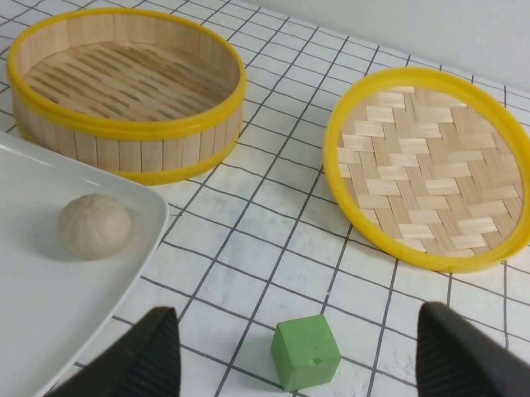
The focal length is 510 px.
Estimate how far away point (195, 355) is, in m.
0.354
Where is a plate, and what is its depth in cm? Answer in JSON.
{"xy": [13, 303], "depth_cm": 35.6}
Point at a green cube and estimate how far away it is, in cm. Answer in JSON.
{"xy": [304, 348], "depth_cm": 33.2}
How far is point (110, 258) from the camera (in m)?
0.394
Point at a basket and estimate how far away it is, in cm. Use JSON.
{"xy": [127, 77], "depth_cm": 54.6}
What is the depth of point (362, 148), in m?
0.507
